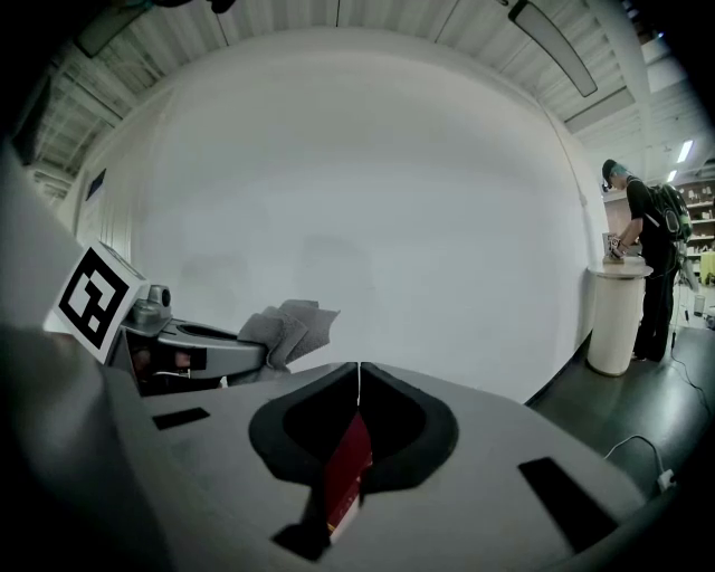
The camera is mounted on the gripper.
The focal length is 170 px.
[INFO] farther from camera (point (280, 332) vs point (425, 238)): point (425, 238)
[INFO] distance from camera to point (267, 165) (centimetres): 43.5
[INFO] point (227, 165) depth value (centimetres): 41.6
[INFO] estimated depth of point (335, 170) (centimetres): 46.2
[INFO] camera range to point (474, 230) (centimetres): 53.0
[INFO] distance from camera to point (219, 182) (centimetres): 41.6
